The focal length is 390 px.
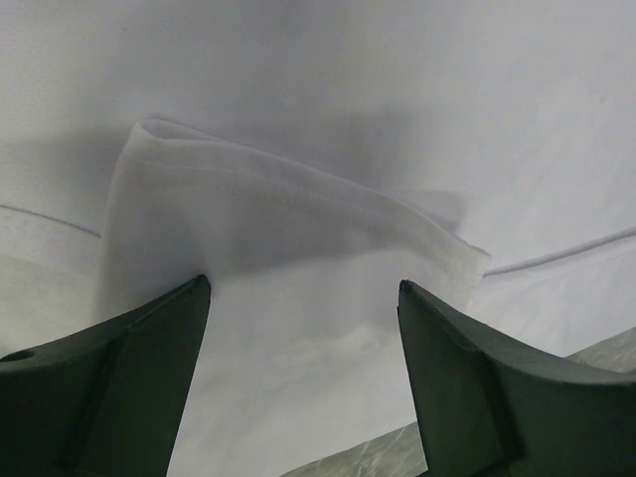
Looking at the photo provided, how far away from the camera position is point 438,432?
9.9cm

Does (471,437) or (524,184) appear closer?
(471,437)

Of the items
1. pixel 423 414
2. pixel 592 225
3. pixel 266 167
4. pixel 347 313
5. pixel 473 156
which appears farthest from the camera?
pixel 592 225

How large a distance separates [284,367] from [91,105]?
0.466ft

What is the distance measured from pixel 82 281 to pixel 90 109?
2.32 inches

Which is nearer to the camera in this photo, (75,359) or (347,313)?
(75,359)

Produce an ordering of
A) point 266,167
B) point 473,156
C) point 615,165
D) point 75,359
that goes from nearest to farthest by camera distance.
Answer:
1. point 75,359
2. point 266,167
3. point 473,156
4. point 615,165

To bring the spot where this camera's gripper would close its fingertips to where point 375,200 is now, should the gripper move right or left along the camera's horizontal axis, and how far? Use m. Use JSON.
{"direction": "right", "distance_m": 0.030}

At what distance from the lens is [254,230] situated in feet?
0.482

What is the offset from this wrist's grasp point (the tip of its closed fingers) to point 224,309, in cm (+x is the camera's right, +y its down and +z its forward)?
(-3.2, 1.1, 1.1)

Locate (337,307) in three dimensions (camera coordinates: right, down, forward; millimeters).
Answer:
(10, 32, 187)

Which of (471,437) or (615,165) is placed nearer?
(471,437)

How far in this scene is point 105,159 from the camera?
115mm

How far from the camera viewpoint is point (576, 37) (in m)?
0.160

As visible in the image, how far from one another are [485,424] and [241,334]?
119 millimetres

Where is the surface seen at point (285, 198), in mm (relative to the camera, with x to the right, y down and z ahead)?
(-11, -16, 145)

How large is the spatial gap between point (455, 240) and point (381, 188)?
0.195 feet

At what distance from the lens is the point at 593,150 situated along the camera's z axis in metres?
0.203

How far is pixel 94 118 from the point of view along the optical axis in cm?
10.8

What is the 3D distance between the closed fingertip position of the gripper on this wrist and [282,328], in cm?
3.9

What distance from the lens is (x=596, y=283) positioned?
0.943ft

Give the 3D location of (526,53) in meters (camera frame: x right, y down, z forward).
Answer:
(0.084, -0.075, 0.154)

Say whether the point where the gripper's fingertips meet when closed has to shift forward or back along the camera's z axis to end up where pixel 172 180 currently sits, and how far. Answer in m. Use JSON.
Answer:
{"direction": "back", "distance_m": 0.024}

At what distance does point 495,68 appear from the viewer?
151 mm

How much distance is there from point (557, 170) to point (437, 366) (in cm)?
15.4

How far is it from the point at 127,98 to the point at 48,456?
0.089m

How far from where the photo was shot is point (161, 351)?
10.7 cm
